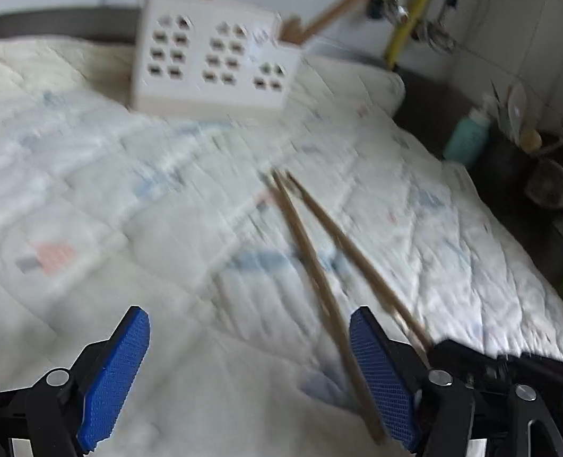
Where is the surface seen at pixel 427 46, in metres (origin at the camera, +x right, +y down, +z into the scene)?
(0.310, -0.368, 0.550)

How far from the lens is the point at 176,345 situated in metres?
0.15

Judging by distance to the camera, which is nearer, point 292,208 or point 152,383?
point 152,383

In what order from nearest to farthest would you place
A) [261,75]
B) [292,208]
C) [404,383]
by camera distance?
1. [404,383]
2. [292,208]
3. [261,75]

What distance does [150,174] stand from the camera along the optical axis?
9.92 inches

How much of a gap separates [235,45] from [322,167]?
166 millimetres

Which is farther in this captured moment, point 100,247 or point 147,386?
point 100,247

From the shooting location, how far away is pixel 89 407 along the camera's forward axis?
0.06 metres

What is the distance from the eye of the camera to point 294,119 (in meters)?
0.44

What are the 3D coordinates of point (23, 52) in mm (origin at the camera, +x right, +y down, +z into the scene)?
(-331, -234, 281)

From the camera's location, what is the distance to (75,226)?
0.18 metres

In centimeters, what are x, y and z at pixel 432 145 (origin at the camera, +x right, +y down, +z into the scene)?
(31.5, -16.9, 61.1)

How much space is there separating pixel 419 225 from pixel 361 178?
0.277 ft

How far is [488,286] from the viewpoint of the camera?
0.919ft

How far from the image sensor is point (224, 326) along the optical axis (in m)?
0.17

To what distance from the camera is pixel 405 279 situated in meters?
0.25

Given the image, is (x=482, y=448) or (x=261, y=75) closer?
(x=482, y=448)

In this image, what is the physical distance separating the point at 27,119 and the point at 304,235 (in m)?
0.31

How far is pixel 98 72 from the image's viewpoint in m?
0.35

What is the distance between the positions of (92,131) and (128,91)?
123 mm

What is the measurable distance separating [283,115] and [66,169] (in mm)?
304

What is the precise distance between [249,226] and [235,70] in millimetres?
201

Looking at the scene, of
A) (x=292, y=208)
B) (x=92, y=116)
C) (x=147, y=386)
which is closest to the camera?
(x=147, y=386)
